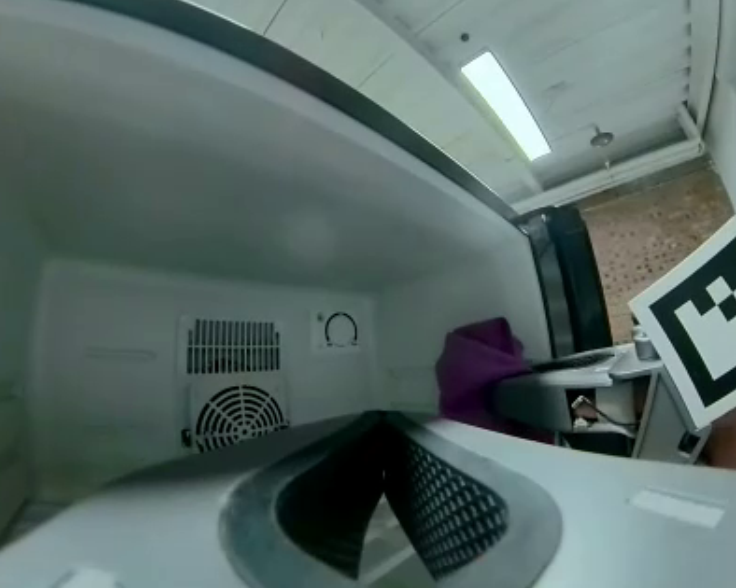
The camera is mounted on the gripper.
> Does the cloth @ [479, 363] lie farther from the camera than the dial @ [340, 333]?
No
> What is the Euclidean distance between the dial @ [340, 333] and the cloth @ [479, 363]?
About 17.8 centimeters
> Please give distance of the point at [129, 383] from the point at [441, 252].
About 28.4 centimeters
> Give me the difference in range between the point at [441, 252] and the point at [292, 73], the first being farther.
About 15.5 centimeters
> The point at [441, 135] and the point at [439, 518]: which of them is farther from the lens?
The point at [441, 135]
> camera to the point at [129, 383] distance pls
About 18.8 centimeters
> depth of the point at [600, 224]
About 242.0 centimeters
